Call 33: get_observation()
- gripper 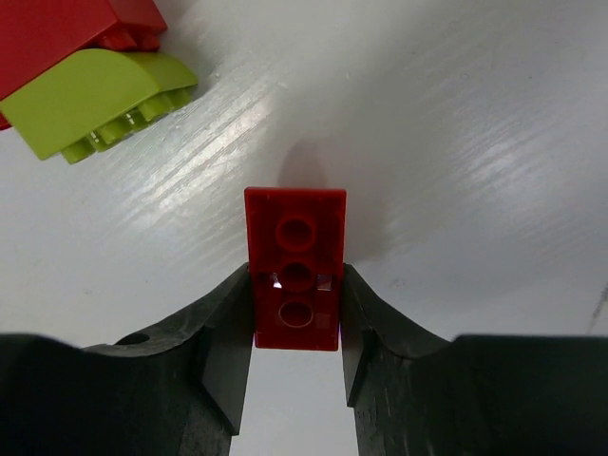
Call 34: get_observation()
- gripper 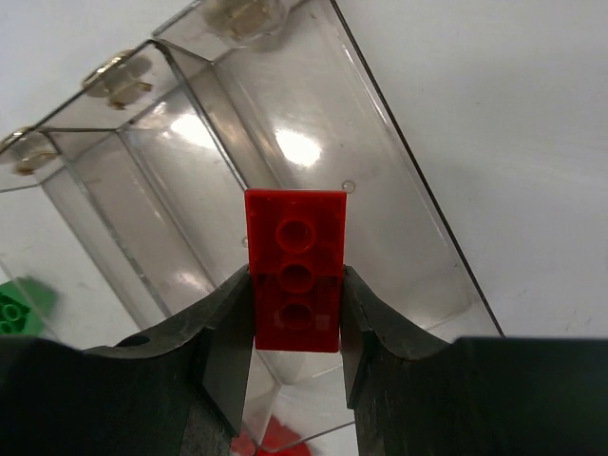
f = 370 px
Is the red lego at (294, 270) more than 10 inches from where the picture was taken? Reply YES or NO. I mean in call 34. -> NO
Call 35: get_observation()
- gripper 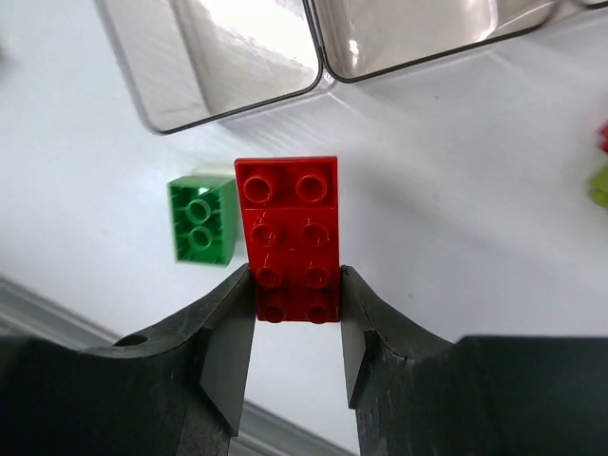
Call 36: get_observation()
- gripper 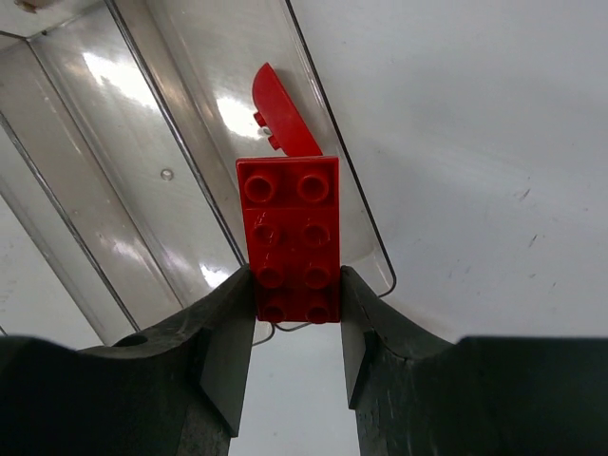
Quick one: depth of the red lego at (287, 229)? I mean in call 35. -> 5 inches
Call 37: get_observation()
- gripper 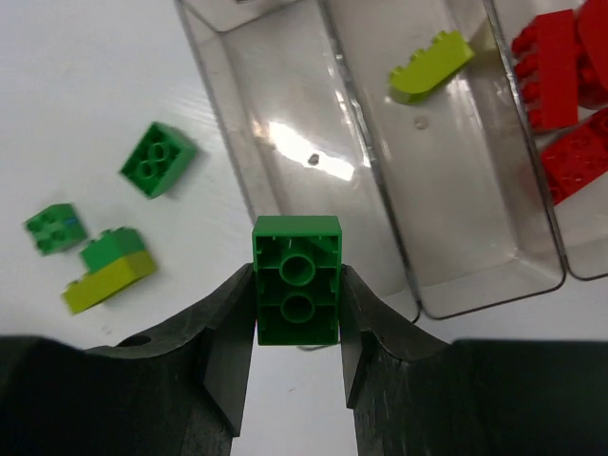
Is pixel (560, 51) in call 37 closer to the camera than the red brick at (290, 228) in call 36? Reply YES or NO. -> NO
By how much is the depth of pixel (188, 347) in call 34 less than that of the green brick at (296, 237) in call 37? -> 3 inches
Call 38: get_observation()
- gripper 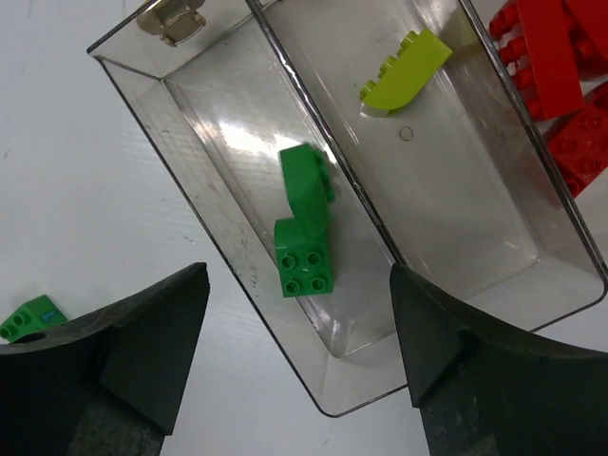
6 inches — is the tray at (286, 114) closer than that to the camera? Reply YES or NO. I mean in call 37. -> NO
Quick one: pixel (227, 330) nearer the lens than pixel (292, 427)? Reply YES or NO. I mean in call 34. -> YES
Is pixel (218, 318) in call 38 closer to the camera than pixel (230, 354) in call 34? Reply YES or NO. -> NO
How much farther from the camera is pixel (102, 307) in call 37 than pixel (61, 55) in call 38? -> 3 inches
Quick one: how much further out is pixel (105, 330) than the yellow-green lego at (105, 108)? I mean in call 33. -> 3 inches
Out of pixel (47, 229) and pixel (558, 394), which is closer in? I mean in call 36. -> pixel (558, 394)
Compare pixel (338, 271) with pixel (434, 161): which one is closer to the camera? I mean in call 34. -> pixel (338, 271)
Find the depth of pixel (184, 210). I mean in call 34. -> 10 inches
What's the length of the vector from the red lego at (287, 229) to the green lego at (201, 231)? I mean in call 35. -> 4 inches
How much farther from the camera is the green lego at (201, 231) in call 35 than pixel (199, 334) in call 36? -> 5 inches
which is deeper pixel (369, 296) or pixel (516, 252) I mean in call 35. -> pixel (516, 252)
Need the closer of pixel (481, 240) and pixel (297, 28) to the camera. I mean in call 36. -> pixel (297, 28)
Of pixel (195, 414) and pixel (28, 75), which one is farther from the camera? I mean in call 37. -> pixel (28, 75)
